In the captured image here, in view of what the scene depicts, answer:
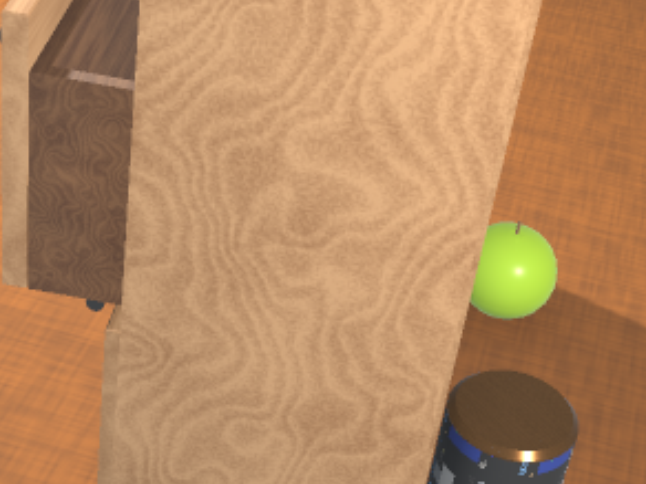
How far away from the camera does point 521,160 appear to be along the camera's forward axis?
48.51 inches

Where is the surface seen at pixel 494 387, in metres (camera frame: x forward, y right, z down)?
(0.813, 0.096, 0.082)

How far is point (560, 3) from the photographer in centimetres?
149.4

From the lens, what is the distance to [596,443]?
0.952 meters

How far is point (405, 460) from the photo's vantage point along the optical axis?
72.7cm

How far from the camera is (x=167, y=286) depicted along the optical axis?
2.241 feet

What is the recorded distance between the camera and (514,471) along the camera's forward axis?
777mm

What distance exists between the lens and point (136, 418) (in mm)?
733

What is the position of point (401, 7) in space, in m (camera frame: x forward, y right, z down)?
(0.589, 0.032, -0.094)

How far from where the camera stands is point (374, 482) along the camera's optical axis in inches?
29.06

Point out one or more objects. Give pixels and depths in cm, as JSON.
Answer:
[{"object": "can", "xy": [496, 478], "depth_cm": 78.1}]
